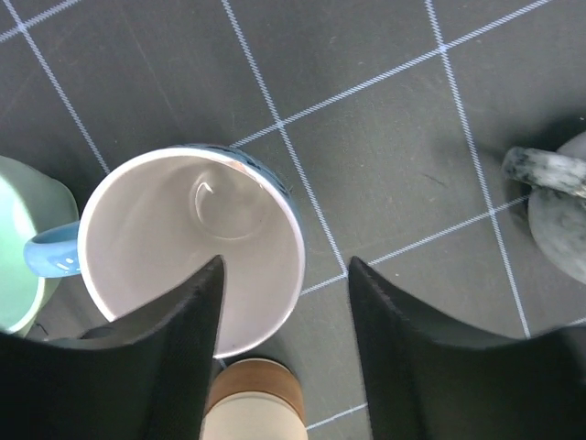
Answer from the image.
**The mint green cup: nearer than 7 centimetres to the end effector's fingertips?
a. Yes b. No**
b

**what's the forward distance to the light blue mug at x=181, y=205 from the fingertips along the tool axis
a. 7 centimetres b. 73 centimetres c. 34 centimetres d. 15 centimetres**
a

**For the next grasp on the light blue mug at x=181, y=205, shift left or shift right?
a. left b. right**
a

